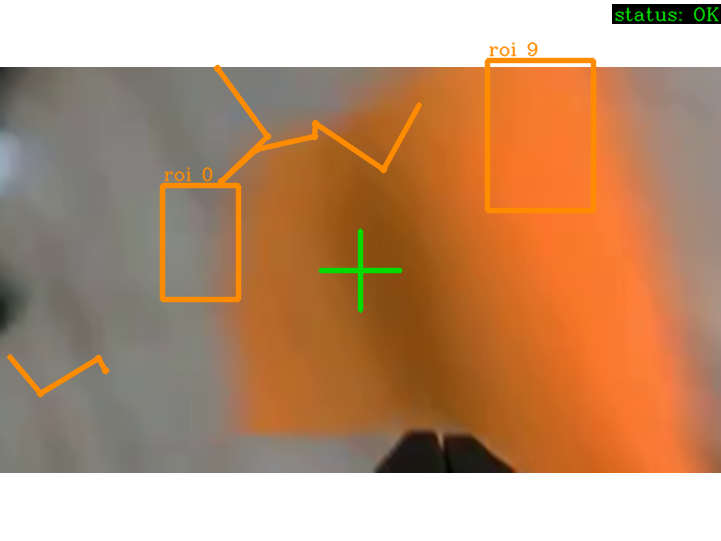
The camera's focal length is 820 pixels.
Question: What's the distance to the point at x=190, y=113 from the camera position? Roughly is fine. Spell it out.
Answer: thirty centimetres

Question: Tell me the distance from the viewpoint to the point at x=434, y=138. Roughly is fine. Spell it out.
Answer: twenty-two centimetres

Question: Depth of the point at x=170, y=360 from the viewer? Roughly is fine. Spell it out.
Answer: thirty centimetres

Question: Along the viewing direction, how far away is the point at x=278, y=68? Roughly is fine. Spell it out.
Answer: twenty-seven centimetres

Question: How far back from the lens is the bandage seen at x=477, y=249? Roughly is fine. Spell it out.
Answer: twenty-one centimetres

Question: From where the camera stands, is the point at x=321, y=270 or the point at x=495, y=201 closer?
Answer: the point at x=495, y=201

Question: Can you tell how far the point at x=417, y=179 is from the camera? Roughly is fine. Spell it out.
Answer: twenty-three centimetres

